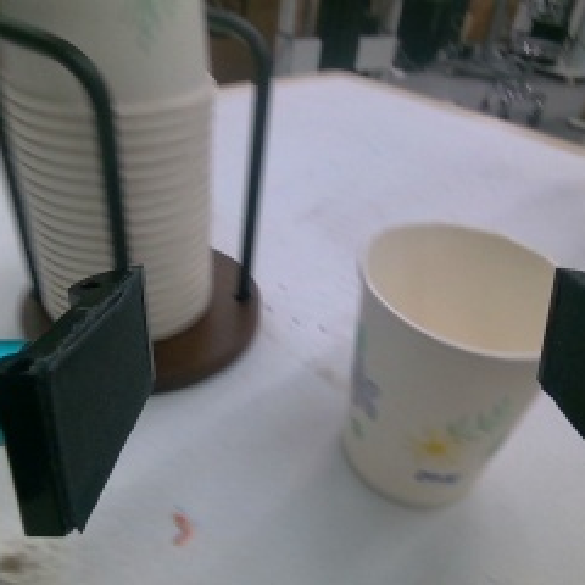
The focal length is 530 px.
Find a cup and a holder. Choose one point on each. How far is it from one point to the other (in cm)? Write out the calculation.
Cup: pixel (447, 359), depth: about 14.2 cm
Holder: pixel (198, 335), depth: about 23.0 cm
Difference across the image: about 8.4 cm
Depth difference = 23.0 - 14.2 = 8.8 cm
Total distance = sqrt(difference across the image^2 + depth difference^2) = sqrt(8.4^2 + 8.8^2) = 12.2 cm
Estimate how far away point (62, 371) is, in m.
0.070
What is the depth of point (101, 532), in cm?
16.5
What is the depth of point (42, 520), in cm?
7.1
